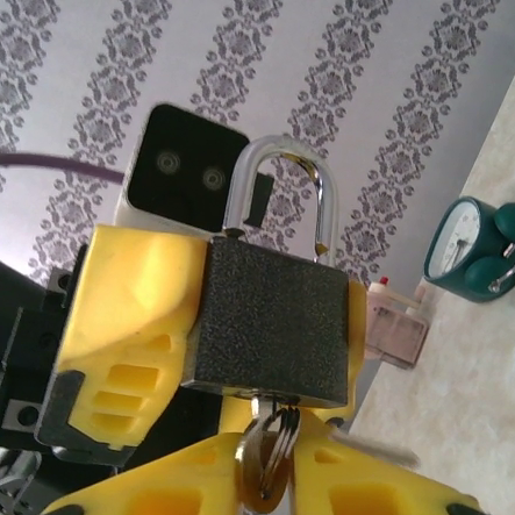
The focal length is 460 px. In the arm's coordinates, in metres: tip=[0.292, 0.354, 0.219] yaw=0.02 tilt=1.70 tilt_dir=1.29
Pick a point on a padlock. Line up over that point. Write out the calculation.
Padlock: pixel (267, 320)
Spot straight below the gripper: (266, 456)
Gap right in the picture: about 0.027 m
Gap up in the picture: about -0.006 m, after correcting for the viewing angle (in raw pixels, the point is above the landing spot)
Picture right, in the arm's axes = (cos(yaw), sin(yaw)) = (cos(0.02), sin(0.02)) = (1.000, 0.020)
Picture up, in the arm's axes = (-sin(yaw), cos(yaw)) = (-0.020, 1.000)
Move = gap right * picture right + gap up * picture up = 0.027 * (1.000, 0.020) + (-0.006) * (-0.020, 1.000) = (0.027, -0.005) m
Goal = tip + move = (0.292, 0.354) + (0.027, -0.005) = (0.319, 0.349) m
Length of the move = sqrt(0.027^2 + (-0.005)^2) = 0.027 m
Lined up before the move (within 0.02 m)? 0.027 >= 0.02, so no
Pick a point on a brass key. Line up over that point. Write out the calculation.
Brass key: pixel (265, 466)
Spot straight below the gripper: (266, 456)
Gap right in the picture: about 0.003 m
Gap up in the picture: about -0.010 m
Picture right, in the arm's axes = (cos(yaw), sin(yaw)) = (cos(0.02), sin(0.02)) = (1.000, 0.020)
Picture up, in the arm's axes = (-sin(yaw), cos(yaw)) = (-0.020, 1.000)
Move = gap right * picture right + gap up * picture up = 0.003 * (1.000, 0.020) + (-0.010) * (-0.020, 1.000) = (0.003, -0.010) m
Goal = tip + move = (0.292, 0.354) + (0.003, -0.010) = (0.295, 0.344) m
Length of the move = sqrt(0.003^2 + (-0.010)^2) = 0.010 m
Lined up before the move (within 0.02 m)? 0.010 < 0.02, so yes
